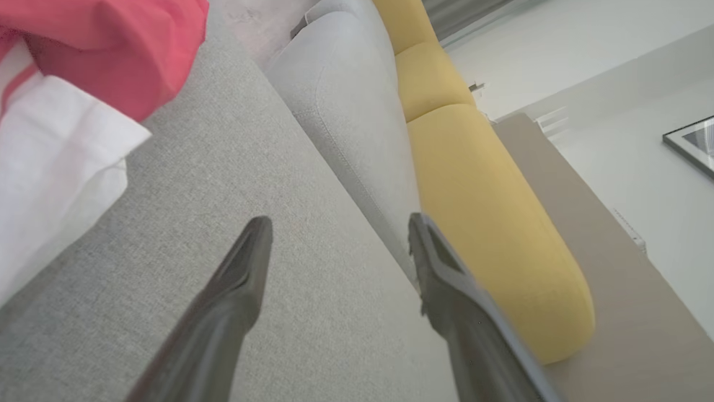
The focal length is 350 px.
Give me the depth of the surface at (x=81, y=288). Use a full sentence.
Looking through the camera, the surface at (x=81, y=288) is about 140 millimetres away.

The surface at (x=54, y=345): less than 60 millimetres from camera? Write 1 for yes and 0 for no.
0

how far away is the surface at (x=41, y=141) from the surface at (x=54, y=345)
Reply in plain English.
Straight-line distance, the surface at (x=54, y=345) to the surface at (x=41, y=141): 80 millimetres.

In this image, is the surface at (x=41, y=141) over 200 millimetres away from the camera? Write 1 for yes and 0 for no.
0

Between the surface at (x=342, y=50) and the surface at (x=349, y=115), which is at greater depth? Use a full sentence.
Between the surface at (x=342, y=50) and the surface at (x=349, y=115), the object deeper in the scene is the surface at (x=342, y=50).

